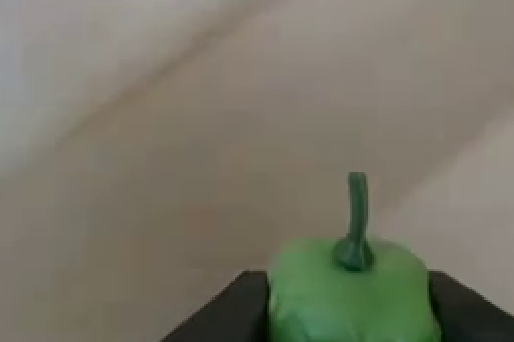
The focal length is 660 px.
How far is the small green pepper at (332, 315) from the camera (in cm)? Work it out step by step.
True span ≈ 2.3 cm
Edge pixels: (268, 315), (434, 315)
Span in pixels = 434 − 268 = 166 px
Distance = focal length × true span ÷ span in pixels = 660 × 2.3 ÷ 166 = 9.1 cm
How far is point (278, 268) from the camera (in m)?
0.10
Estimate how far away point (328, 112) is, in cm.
12.5
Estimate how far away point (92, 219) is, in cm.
11.8
